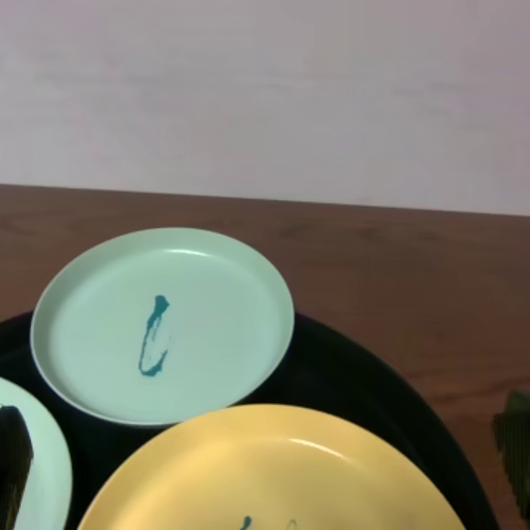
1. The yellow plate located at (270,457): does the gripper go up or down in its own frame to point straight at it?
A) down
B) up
A) down
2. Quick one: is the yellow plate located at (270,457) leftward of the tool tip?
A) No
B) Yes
A) No
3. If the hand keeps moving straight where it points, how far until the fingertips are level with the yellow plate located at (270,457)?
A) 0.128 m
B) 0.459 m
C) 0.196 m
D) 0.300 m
A) 0.128 m
